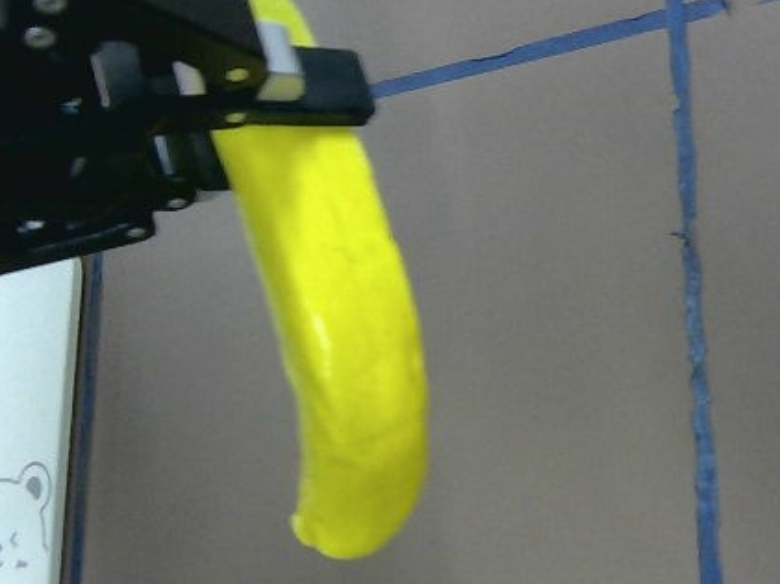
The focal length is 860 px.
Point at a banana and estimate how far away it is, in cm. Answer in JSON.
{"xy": [325, 251], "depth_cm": 24.6}
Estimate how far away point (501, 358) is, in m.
0.43
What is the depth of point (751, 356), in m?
0.38
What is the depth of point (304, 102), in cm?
23.6
